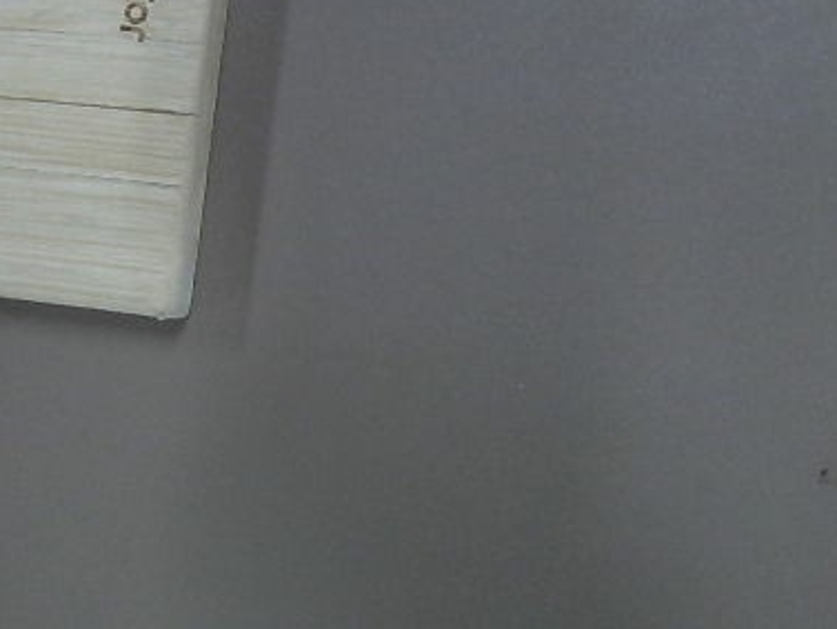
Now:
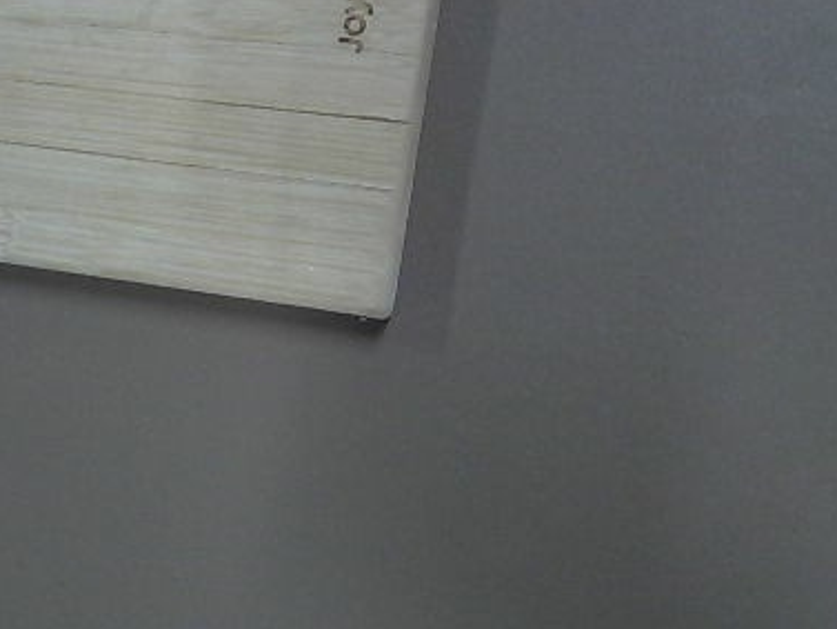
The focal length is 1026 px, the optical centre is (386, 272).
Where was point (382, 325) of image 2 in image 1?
[180, 325]
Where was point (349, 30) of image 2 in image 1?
[131, 17]
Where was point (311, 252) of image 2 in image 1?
[99, 252]
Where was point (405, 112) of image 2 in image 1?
[190, 103]
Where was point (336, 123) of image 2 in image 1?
[120, 116]
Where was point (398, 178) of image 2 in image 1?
[185, 174]
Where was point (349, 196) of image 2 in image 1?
[136, 193]
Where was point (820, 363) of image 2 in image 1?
[614, 352]
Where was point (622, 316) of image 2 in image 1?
[420, 309]
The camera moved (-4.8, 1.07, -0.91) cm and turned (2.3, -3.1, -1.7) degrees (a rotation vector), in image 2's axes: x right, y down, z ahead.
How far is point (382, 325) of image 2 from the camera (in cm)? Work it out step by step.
In image 1: (180, 325)
Lens distortion: small
With the camera's turn undone = (180, 325) rotated by (-2.3, 3.1, 1.7) degrees = (235, 360)
Shift in x = 235 - 382 = -147 px
Pixels from centre = 235 - 386 = -151 px
Depth = (focal length * move right - pixels from centre * move ahead) / shift = (1026 * (-4.8) - (-151) * (-0.91)) / (-147) = (-4924.8 - 137.41) / (-147) = -5062.21 / (-147) = 34.4 cm
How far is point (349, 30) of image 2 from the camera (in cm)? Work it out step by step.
In image 1: (131, 17)
Lens distortion: small
With the camera's turn undone = (131, 17) rotated by (-2.3, 3.1, 1.7) degrees = (198, 57)
Shift in x = 198 - 349 = -151 px
Pixels from centre = 198 - 386 = -188 px
Depth = (focal length * move right - pixels from centre * move ahead) / shift = (1026 * (-4.8) - (-188) * (-0.91)) / (-151) = (-4924.8 - 171.08) / (-151) = -5095.88 / (-151) = 33.7 cm
